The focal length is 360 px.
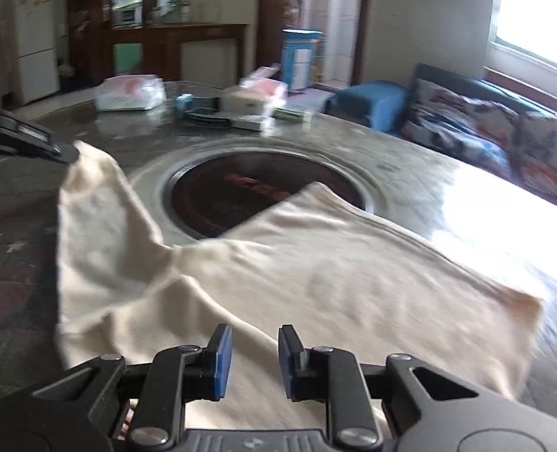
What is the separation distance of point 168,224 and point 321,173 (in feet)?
0.726

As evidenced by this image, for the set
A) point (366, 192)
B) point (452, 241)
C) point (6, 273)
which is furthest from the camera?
point (366, 192)

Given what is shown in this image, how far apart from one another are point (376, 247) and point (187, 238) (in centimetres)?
18.1

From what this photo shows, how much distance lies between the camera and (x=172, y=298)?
238 millimetres

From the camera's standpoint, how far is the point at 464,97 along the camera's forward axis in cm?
165.9

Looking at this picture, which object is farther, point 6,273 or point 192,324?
point 6,273

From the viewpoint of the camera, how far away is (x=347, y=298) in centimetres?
27.2

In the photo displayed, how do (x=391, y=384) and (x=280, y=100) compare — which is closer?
(x=391, y=384)

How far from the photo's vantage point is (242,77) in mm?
2632

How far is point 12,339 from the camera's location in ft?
0.664

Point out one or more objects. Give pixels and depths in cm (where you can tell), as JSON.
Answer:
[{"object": "cream garment", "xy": [349, 270], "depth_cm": 30.0}, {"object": "round dining table", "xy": [14, 251], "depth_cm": 28.4}, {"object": "glass disc", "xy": [253, 199]}]

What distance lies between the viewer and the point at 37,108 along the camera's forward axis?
3.080 m

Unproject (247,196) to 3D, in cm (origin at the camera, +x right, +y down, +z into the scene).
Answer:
(-3.5, -3.4, 40.7)

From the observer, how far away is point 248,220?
36.8 cm

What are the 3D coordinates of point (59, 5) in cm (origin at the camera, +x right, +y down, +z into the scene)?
(-273.9, -293.6, 330.7)

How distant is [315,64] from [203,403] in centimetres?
432.9

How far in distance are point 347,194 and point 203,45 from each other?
248.0cm

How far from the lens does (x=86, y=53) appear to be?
3.598m
